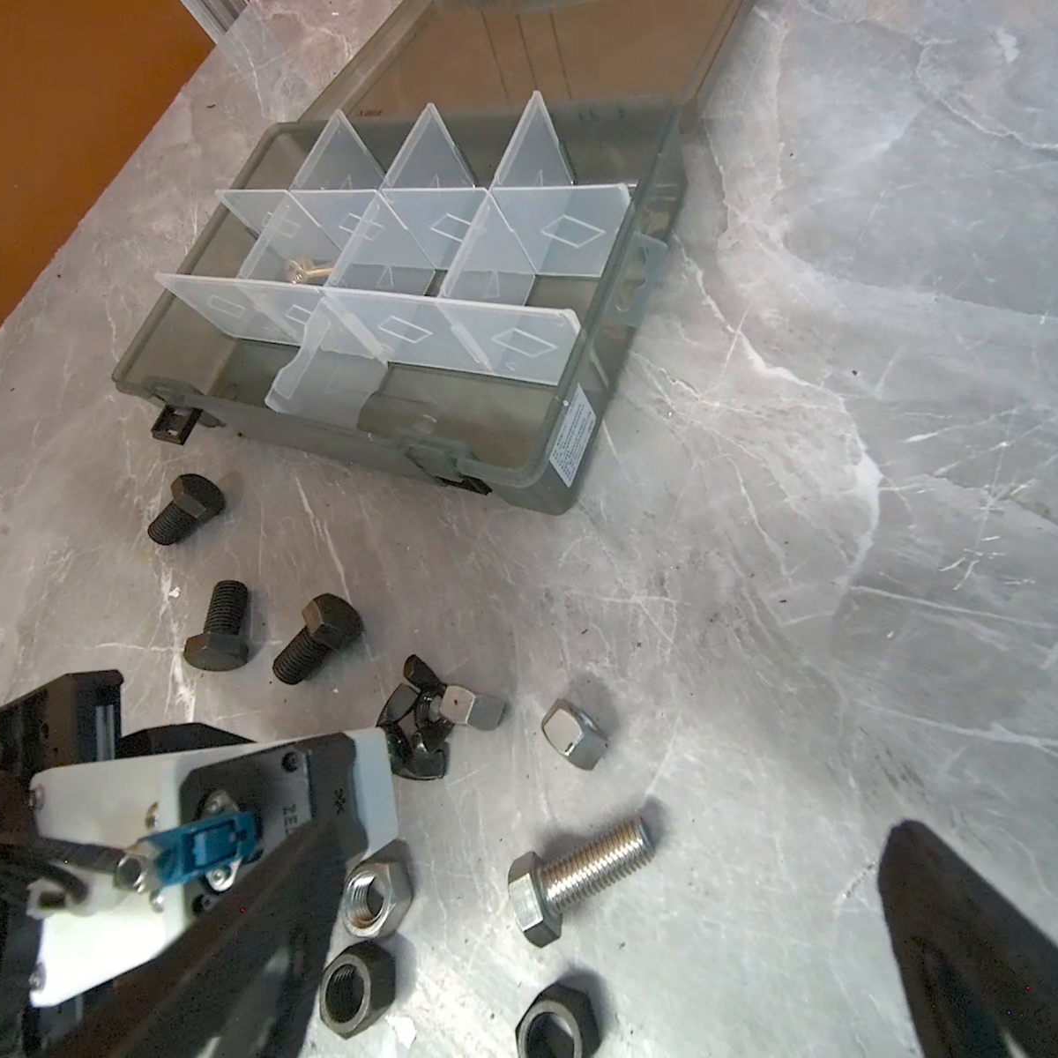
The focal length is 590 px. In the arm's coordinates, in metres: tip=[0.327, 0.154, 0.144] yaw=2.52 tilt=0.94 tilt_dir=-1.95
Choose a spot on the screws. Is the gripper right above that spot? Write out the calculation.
Screws: pixel (317, 638)
Where the gripper would land: (720, 827)
Offset right in the picture: about -0.171 m
Offset up in the picture: about 0.073 m
Picture right, in the arm's axes = (cos(yaw), sin(yaw)) = (cos(2.52), sin(2.52)) = (-0.813, 0.582)
Picture up, in the arm's axes = (-sin(yaw), cos(yaw)) = (-0.582, -0.813)
Move = offset right * picture right + offset up * picture up = -0.171 * (-0.813, 0.582) + 0.073 * (-0.582, -0.813) = (0.097, -0.159) m
Target = tip + move = (0.327, 0.154) + (0.097, -0.159) = (0.424, -0.005) m
Length of the move = sqrt(0.097^2 + (-0.159)^2) = 0.186 m
Lined up (within 0.02 m)? 0.186 >= 0.02, so no
